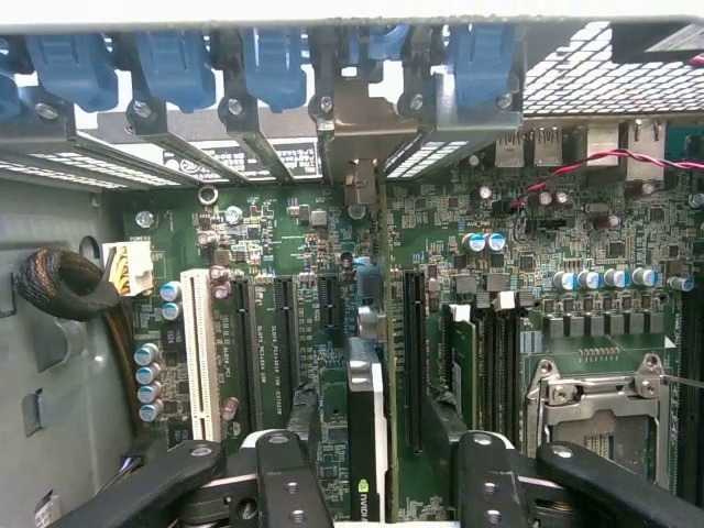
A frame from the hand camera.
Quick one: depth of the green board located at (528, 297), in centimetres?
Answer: The camera sees the green board located at (528, 297) at a depth of 19.9cm.
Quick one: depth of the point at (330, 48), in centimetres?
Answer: The camera sees the point at (330, 48) at a depth of 9.3cm.
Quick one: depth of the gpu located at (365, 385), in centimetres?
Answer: The camera sees the gpu located at (365, 385) at a depth of 14.4cm.
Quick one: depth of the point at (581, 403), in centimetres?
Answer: The camera sees the point at (581, 403) at a depth of 21.5cm.
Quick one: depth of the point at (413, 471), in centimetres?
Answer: The camera sees the point at (413, 471) at a depth of 22.0cm.
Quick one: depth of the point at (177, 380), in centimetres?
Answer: The camera sees the point at (177, 380) at a depth of 21.0cm.
